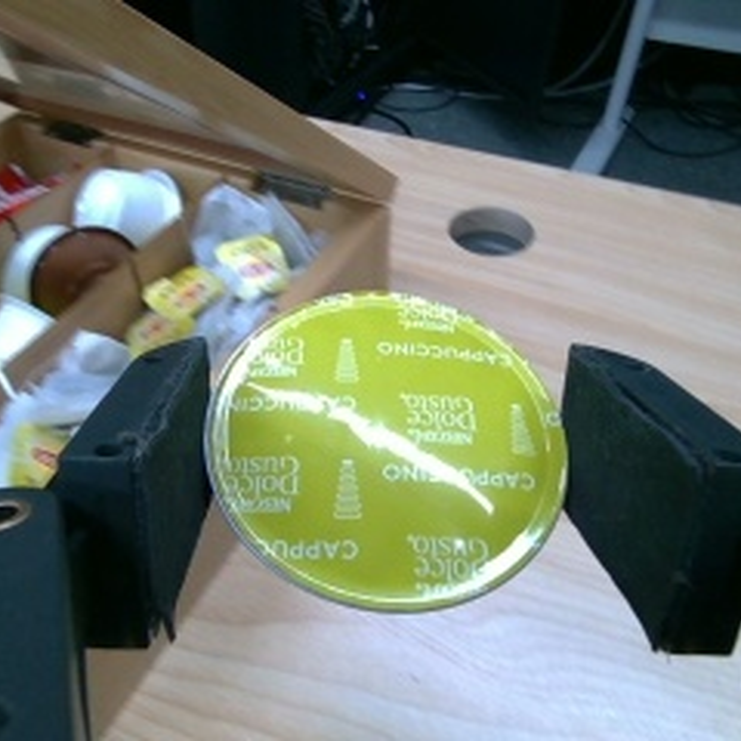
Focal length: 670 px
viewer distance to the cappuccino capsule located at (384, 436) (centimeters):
8.8
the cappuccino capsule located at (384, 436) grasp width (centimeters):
4.7
